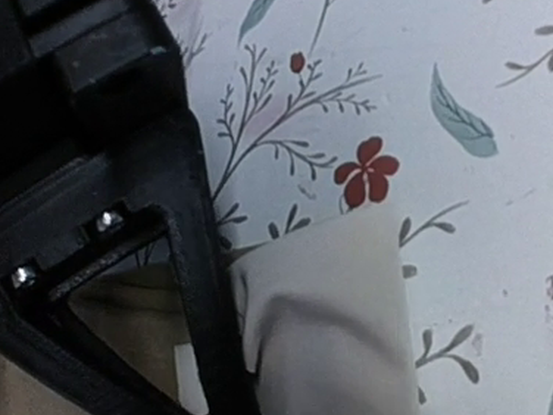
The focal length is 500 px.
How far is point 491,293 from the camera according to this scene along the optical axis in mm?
101

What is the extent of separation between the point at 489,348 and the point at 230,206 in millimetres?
83

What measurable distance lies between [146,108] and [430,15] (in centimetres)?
9.1

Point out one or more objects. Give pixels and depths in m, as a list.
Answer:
- pale roll (328, 376): 0.098 m

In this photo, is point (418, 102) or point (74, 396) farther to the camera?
point (418, 102)

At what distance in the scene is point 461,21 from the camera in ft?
0.420

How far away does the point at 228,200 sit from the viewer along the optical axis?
149 millimetres

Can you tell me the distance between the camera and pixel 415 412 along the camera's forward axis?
0.100 metres

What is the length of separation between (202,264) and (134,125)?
0.097ft

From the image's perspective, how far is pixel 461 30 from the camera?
12.7 cm

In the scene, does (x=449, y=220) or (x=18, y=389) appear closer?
(x=449, y=220)

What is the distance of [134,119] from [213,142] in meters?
0.073

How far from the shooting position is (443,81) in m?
0.125

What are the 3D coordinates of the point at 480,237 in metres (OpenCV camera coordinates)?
(0.046, 0.007, 0.107)

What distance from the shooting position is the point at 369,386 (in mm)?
98

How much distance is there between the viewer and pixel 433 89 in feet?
0.412

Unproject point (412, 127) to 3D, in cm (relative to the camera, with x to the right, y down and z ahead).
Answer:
(3.5, -2.1, 12.5)

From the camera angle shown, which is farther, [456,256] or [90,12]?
[456,256]
